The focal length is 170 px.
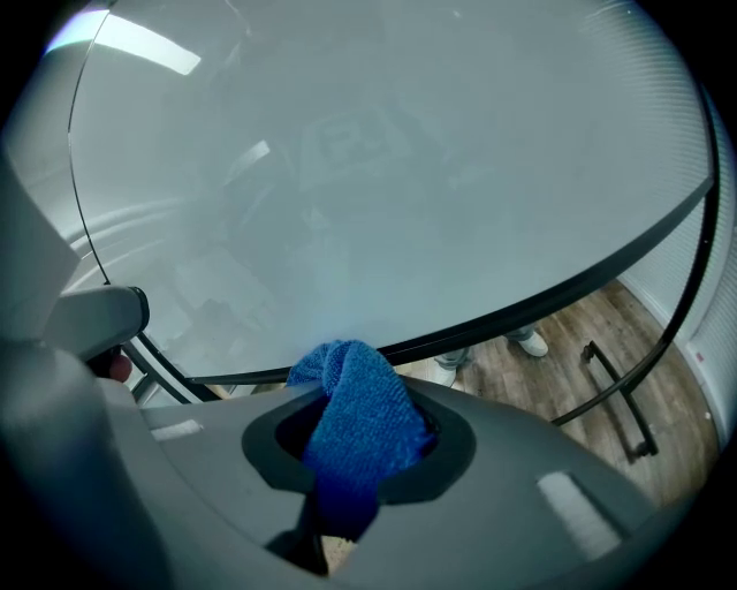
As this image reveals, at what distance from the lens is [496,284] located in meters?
0.12

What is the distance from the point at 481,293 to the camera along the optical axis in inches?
5.09

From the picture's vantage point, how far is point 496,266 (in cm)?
11.9
